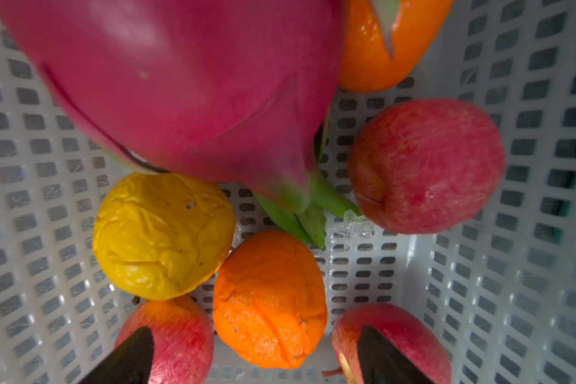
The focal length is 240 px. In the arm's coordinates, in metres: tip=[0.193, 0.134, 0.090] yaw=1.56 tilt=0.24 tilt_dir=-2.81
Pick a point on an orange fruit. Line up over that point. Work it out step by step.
Orange fruit: at (269, 315)
Where the gripper would land: (255, 308)
Error right in the image ≈ 0.006 m
Error up in the image ≈ -0.003 m
Image right, in the arm's axes = (cos(yaw), sin(yaw)) = (cos(1.56), sin(1.56)) = (0.011, 1.000)
Image up, in the arm's axes = (-sin(yaw), cos(yaw)) = (-1.000, 0.011)
Move = error right · image right + error up · image up = 0.006 · (0.011, 1.000) + (-0.003) · (-1.000, 0.011) = (0.003, 0.006) m
Goal = tip + move = (0.193, 0.134) + (0.003, 0.006) = (0.196, 0.140) m
Distance to move = √(0.003² + 0.006²) = 0.007 m
Lined up before the move (within 0.02 m)? 0.007 < 0.02, so yes
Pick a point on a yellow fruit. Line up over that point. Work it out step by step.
Yellow fruit: at (165, 220)
Where the gripper would land: (255, 308)
Error right in the image ≈ -0.037 m
Error up in the image ≈ 0.042 m
Image right, in the arm's axes = (cos(yaw), sin(yaw)) = (cos(1.56), sin(1.56)) = (0.011, 1.000)
Image up, in the arm's axes = (-sin(yaw), cos(yaw)) = (-1.000, 0.011)
Move = error right · image right + error up · image up = -0.037 · (0.011, 1.000) + 0.042 · (-1.000, 0.011) = (-0.042, -0.037) m
Goal = tip + move = (0.193, 0.134) + (-0.042, -0.037) = (0.151, 0.097) m
Distance to move = √((-0.042)² + (-0.037)²) = 0.056 m
Lined up before the move (within 0.02 m)? 0.056 ≥ 0.02, so no
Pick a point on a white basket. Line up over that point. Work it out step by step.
White basket: at (12, 179)
Where the gripper would land: (255, 308)
Error right in the image ≈ -0.107 m
Error up in the image ≈ 0.057 m
Image right, in the arm's axes = (cos(yaw), sin(yaw)) = (cos(1.56), sin(1.56)) = (0.011, 1.000)
Image up, in the arm's axes = (-sin(yaw), cos(yaw)) = (-1.000, 0.011)
Move = error right · image right + error up · image up = -0.107 · (0.011, 1.000) + 0.057 · (-1.000, 0.011) = (-0.058, -0.106) m
Goal = tip + move = (0.193, 0.134) + (-0.058, -0.106) = (0.135, 0.028) m
Distance to move = √((-0.058)² + (-0.106)²) = 0.121 m
Lined up before the move (within 0.02 m)? 0.121 ≥ 0.02, so no
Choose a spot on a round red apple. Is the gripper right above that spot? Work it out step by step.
Round red apple: at (427, 161)
Where the gripper would land: (255, 308)
Error right in the image ≈ 0.065 m
Error up in the image ≈ 0.065 m
Image right, in the arm's axes = (cos(yaw), sin(yaw)) = (cos(1.56), sin(1.56)) = (0.011, 1.000)
Image up, in the arm's axes = (-sin(yaw), cos(yaw)) = (-1.000, 0.011)
Move = error right · image right + error up · image up = 0.065 · (0.011, 1.000) + 0.065 · (-1.000, 0.011) = (-0.064, 0.066) m
Goal = tip + move = (0.193, 0.134) + (-0.064, 0.066) = (0.129, 0.200) m
Distance to move = √((-0.064)² + 0.066²) = 0.092 m
Lined up (within 0.02 m)? 0.092 ≥ 0.02, so no
